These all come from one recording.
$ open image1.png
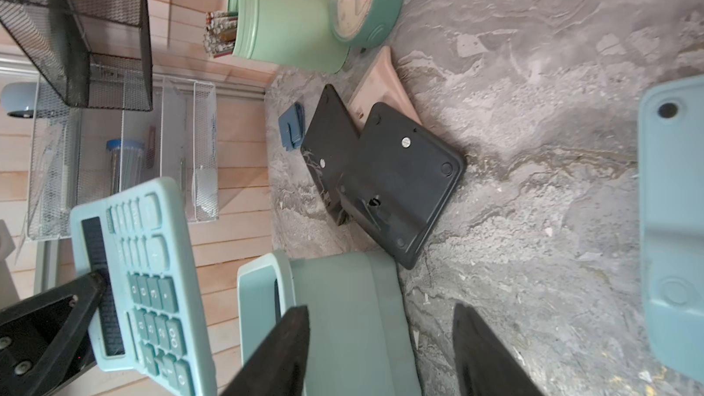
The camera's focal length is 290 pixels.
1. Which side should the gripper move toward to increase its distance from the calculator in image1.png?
Right.
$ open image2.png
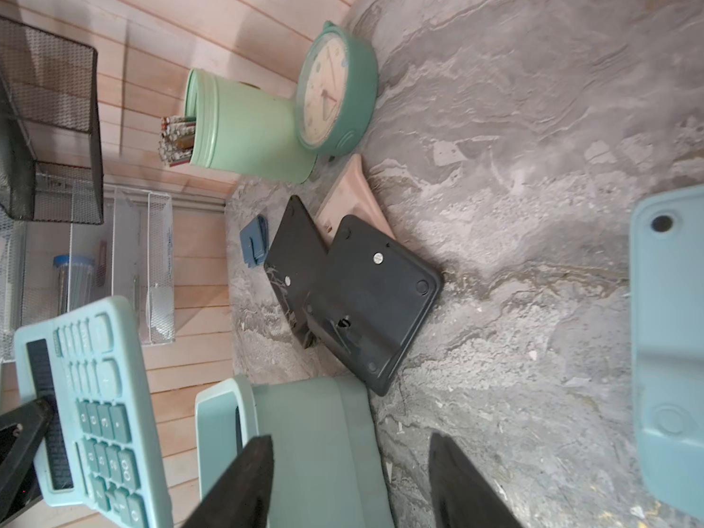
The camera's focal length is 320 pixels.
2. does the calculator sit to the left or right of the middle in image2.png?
Left.
